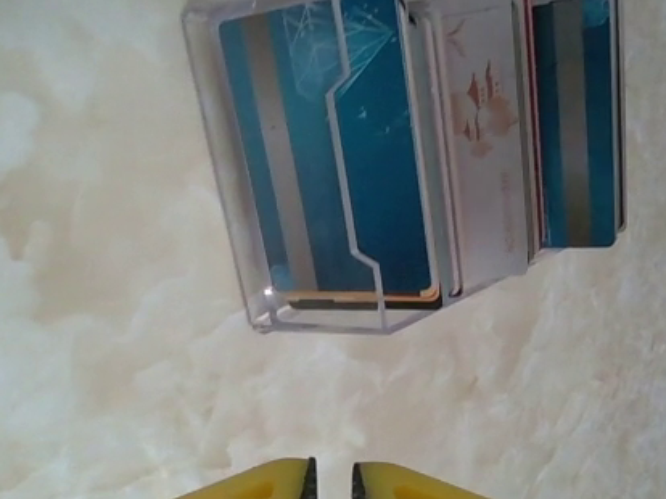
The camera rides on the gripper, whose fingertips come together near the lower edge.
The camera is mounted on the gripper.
Operator: Measure the gap from the fingertips to the pale VIP card @ 475,36.
Robot: 14.5 centimeters
